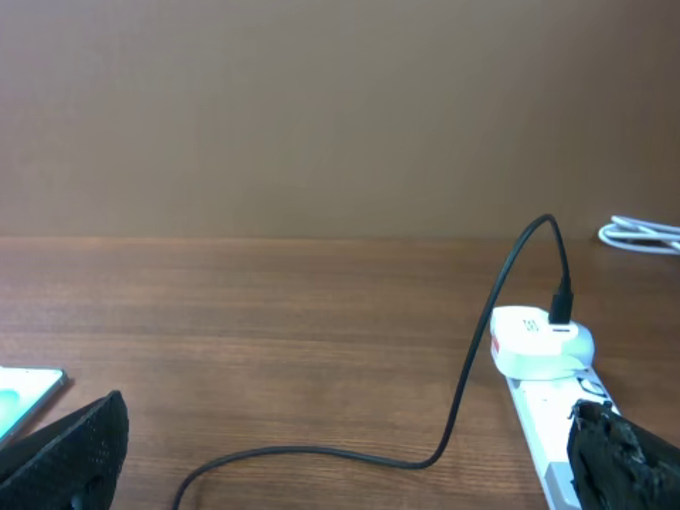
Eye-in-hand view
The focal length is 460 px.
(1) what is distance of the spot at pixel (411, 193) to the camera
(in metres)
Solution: Somewhere near 0.613 metres.
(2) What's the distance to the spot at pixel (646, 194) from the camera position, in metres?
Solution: 0.592 metres from the camera.
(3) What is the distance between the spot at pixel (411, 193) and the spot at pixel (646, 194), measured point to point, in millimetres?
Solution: About 309 millimetres, straight-line.
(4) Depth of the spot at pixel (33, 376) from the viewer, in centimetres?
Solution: About 38.2 centimetres.
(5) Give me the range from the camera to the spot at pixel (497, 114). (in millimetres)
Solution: Its depth is about 559 millimetres.
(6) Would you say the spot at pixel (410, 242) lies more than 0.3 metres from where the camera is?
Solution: yes
